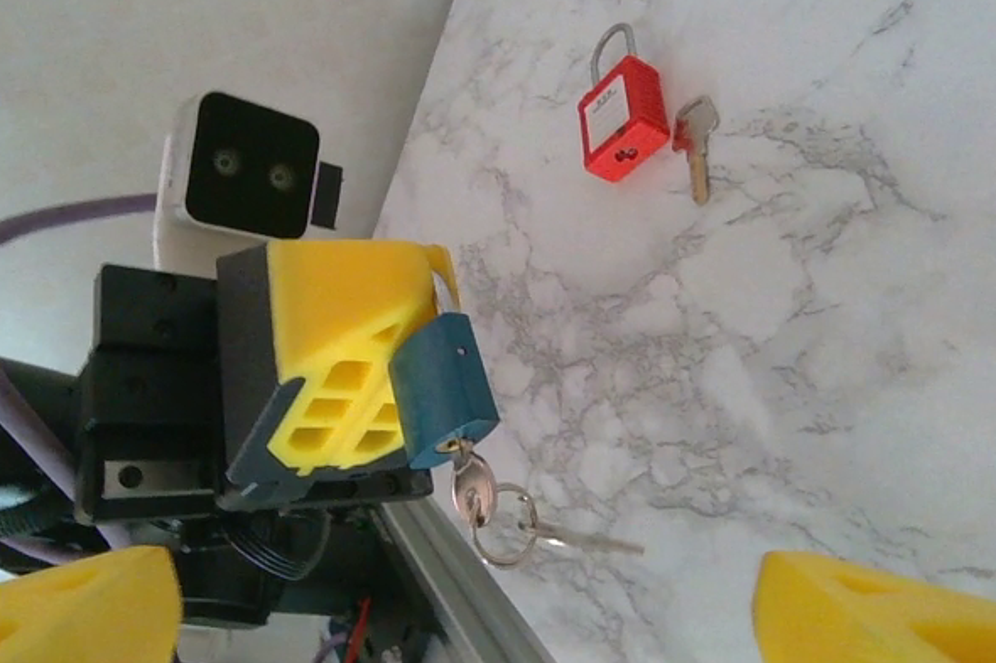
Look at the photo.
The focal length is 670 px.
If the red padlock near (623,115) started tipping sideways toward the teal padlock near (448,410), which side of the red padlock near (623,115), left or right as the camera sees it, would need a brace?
left
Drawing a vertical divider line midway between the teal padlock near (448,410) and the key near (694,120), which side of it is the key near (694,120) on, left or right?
right
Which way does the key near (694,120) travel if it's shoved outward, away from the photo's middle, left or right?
right
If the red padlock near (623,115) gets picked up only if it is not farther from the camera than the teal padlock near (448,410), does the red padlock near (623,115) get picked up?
no
